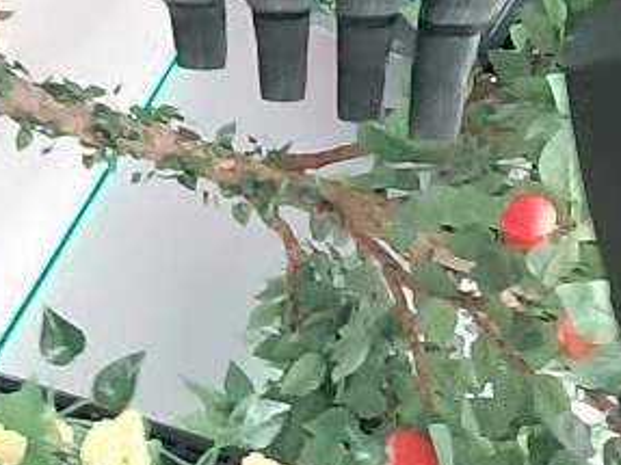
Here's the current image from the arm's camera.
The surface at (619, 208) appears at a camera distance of 8 cm.
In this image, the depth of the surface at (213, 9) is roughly 13 cm.
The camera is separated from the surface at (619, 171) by 8 cm.
